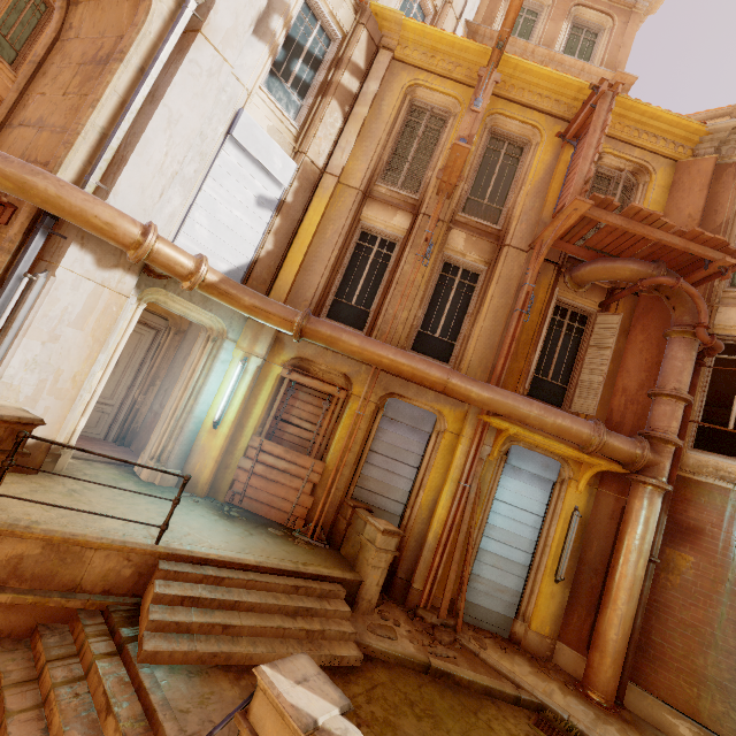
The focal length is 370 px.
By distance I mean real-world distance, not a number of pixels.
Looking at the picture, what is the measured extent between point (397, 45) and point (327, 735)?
42.9ft

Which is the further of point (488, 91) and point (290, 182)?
point (488, 91)

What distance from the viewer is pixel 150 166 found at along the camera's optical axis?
6281 mm

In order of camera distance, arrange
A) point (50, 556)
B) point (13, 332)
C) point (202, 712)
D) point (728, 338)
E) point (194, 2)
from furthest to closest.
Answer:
point (728, 338)
point (194, 2)
point (13, 332)
point (50, 556)
point (202, 712)

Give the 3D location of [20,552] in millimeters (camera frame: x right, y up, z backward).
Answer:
(-4058, -2153, -4293)

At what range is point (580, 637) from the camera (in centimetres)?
743

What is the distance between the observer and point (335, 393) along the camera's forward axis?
26.8ft

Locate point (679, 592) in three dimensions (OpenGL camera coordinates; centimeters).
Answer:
(581, -420, -688)

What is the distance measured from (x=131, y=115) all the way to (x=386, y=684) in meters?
9.51

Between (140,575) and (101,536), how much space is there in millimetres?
744

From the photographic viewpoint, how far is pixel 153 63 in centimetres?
618

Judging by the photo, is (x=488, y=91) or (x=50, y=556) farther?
(x=488, y=91)

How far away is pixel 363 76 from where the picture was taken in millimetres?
9430

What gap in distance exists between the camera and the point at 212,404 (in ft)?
26.0

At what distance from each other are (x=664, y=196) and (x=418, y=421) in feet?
28.0

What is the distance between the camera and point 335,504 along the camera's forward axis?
7.89 metres

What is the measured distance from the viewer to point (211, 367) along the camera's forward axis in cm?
786

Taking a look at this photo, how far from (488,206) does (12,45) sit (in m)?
15.6

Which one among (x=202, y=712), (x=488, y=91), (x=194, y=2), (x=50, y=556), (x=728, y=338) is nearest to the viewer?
(x=202, y=712)

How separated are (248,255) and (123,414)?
5.06 meters

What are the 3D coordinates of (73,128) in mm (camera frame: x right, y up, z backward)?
(-4640, 3772, -5789)

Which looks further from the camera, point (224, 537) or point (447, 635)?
point (447, 635)

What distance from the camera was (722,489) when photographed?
7.03m
